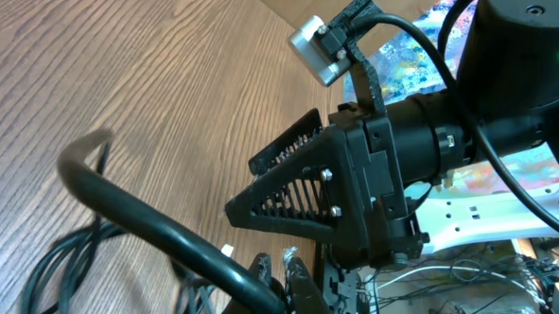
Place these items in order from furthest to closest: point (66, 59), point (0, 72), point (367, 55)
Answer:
1. point (367, 55)
2. point (66, 59)
3. point (0, 72)

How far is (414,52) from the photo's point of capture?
0.818m

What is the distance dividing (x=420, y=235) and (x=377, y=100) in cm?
25.8

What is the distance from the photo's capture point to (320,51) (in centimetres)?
18.7

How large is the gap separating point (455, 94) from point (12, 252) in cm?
37.6

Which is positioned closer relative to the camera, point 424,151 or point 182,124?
point 424,151

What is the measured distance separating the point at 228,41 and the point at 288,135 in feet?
1.331

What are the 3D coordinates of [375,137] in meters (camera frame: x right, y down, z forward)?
(0.052, -0.010, 0.166)

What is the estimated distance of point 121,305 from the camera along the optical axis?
0.305 m

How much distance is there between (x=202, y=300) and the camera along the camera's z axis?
35.6 cm

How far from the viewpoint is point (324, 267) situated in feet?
1.493

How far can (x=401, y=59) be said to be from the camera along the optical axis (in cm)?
83.8

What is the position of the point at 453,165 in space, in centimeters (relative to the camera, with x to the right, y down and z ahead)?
(11.1, 0.5, 19.3)

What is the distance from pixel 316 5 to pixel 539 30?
0.686m

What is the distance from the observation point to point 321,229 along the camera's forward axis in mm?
170

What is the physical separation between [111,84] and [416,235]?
434 millimetres

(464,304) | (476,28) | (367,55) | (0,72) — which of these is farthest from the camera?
(464,304)

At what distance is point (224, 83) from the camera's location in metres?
0.542

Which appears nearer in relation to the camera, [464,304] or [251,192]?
[251,192]

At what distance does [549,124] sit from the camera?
18.6 cm

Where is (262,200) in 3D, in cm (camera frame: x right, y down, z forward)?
(-1.0, 2.4, 17.4)

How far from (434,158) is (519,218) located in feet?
0.841

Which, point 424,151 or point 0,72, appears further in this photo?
point 0,72
